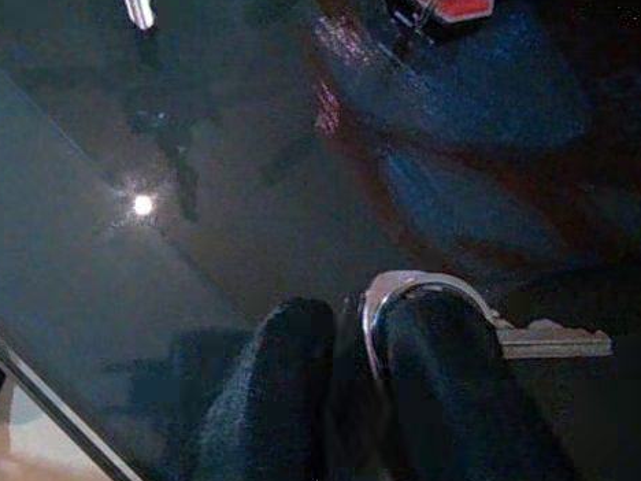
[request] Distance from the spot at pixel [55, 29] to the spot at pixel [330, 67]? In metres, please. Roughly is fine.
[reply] 0.06m.
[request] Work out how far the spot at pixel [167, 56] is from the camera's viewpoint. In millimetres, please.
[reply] 125mm.
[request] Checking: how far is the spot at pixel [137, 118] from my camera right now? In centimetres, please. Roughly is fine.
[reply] 12cm.
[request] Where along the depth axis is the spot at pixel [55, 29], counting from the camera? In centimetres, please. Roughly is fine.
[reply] 12cm.
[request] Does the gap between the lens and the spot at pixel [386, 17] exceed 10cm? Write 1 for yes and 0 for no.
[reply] 1
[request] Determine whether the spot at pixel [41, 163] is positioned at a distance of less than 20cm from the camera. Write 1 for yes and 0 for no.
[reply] 1
